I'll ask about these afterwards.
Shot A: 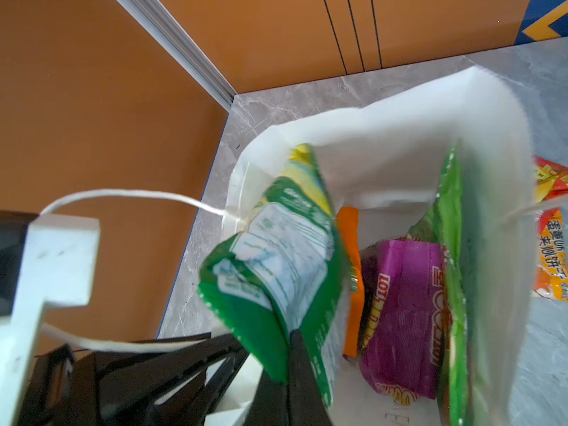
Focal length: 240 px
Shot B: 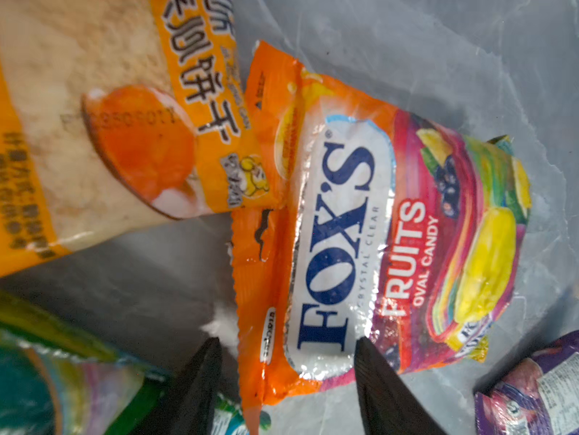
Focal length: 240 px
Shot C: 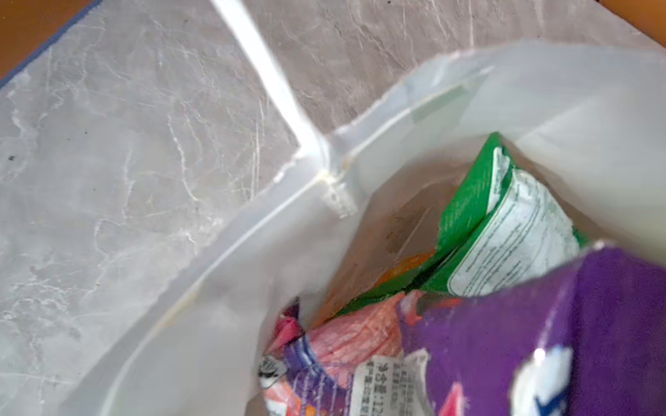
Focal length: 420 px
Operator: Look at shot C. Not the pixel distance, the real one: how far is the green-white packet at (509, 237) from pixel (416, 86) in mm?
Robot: 84 mm.
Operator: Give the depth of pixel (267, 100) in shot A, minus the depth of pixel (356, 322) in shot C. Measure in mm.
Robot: 450 mm.
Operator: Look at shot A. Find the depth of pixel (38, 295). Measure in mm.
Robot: 83 mm.
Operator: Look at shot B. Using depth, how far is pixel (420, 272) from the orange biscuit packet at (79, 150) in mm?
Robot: 120 mm.
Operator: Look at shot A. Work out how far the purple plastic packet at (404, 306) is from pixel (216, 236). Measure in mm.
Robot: 414 mm.
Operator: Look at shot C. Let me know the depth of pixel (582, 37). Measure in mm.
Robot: 401 mm.
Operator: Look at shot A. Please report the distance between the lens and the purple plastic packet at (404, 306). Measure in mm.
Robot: 216 mm.
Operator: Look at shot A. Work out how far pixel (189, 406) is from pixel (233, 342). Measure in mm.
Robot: 39 mm.
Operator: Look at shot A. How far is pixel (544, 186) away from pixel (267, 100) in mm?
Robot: 519 mm.
